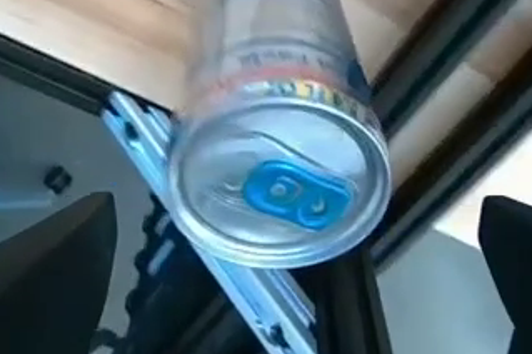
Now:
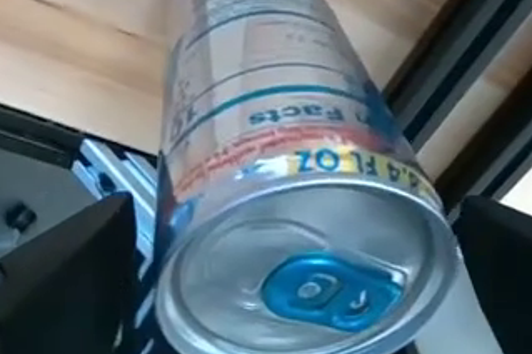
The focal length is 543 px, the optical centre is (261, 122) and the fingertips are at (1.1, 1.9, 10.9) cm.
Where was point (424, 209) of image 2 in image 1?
[365, 135]
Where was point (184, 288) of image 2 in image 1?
[186, 181]
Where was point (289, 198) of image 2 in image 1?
[264, 114]
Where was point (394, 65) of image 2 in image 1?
[388, 50]
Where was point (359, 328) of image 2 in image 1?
[318, 227]
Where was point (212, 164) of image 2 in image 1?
[213, 88]
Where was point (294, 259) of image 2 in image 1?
[267, 163]
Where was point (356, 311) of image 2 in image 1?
[315, 213]
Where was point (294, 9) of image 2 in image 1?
out of view
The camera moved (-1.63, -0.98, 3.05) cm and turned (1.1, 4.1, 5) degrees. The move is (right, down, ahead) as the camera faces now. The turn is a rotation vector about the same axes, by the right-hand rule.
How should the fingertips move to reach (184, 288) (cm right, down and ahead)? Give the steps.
In image 1: (186, 181)
Lens distortion: small
Corrected for the turn = (186, 181) rotated by (-1.1, -4.1, -5) degrees = (152, 200)
Disparity in y = 200 − 288 = -88 px
Pixels from centre = 200 − 122 = 78 px
Depth = (focal length × move down − pixels from centre × move ahead) / disparity = (543 × (-0.98) − 78 × 3.05) / (-88) = (-532.14 − 237.9) / (-88) = -770.04 / (-88) = 8.8 cm
Right of the camera = (x − centre x) × depth / focal length = (184 − 261) × 8.8 / 543 = -1.2 cm
Down from the camera = (y − centre y) × depth / focal length = (288 − 122) × 8.8 / 543 = 2.7 cm
From the fingertips = (right, down, depth) − fingertips = (-1.2, 2.7, 8.8) − (1.1, 1.9, 10.9) = (-2.3, 0.8, -2.1) cm
Between the fingers? maybe
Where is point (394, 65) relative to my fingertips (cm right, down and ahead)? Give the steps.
In image 1: (388, 50)
Lens distortion: small
Corrected for the turn = (388, 50) rotated by (-1.1, -4.1, -5) degrees = (341, 53)
Disparity in x = 341 − 394 = -53 px
Pixels from centre = 341 − 261 = 80 px
Depth = (focal length × move right − pixels from centre × move ahead) / disparity = (543 × (-1.63) − 80 × 3.05) / (-53) = (-885.09 − 244) / (-53) = -1129.09 / (-53) = 21.3 cm
Right of the camera = (x − centre x) × depth / focal length = (394 − 261) × 21.3 / 543 = 5.2 cm
Down from the camera = (y − centre y) × depth / focal length = (65 − 122) × 21.3 / 543 = -2.2 cm
From the fingertips = (right, down, depth) − fingertips = (5.2, -2.2, 21.3) − (1.1, 1.9, 10.9) = (4.1, -4.1, 10.4) cm
Between the fingers? no
